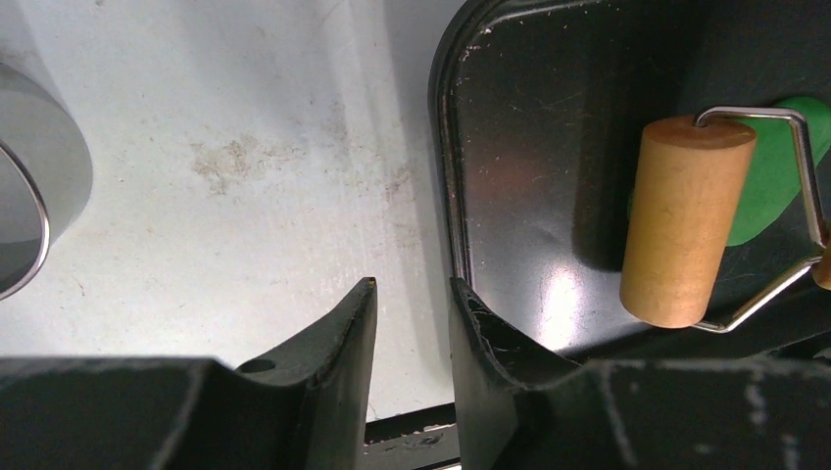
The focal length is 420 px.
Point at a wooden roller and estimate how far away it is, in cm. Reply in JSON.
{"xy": [694, 162], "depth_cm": 16.8}
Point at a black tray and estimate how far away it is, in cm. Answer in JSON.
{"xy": [561, 73], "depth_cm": 17.0}
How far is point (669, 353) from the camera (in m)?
0.28
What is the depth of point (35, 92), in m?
0.13
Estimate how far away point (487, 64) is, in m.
0.16
